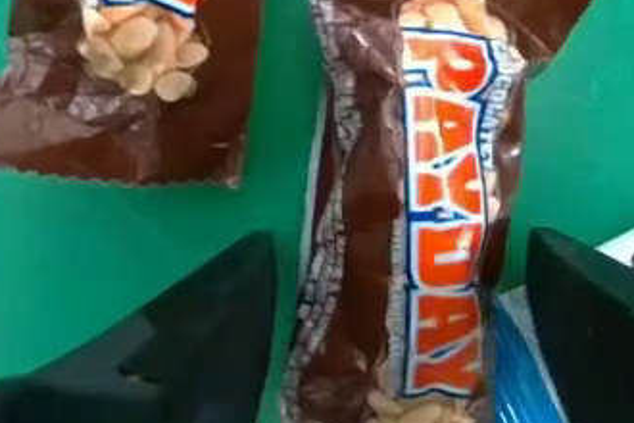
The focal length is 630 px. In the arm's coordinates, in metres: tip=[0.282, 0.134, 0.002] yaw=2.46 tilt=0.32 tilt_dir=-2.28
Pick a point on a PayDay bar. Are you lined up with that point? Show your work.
PayDay bar: pixel (404, 195)
Where the gripper would land: (399, 270)
Gap right in the image ~ -0.003 m
Gap up in the image ~ 0.016 m
Image right, in the arm's axes = (cos(yaw), sin(yaw)) = (cos(2.46), sin(2.46)) = (-0.777, 0.630)
Image up, in the arm's axes = (-sin(yaw), cos(yaw)) = (-0.630, -0.777)
Move = gap right * image right + gap up * image up = -0.003 * (-0.777, 0.630) + 0.016 * (-0.630, -0.777) = (-0.008, -0.014) m
Goal = tip + move = (0.282, 0.134) + (-0.008, -0.014) = (0.274, 0.120) m
Length of the move = sqrt((-0.008)**2 + (-0.014)**2) = 0.016 m
Lined up (within 0.02 m)? 0.016 < 0.02, so yes
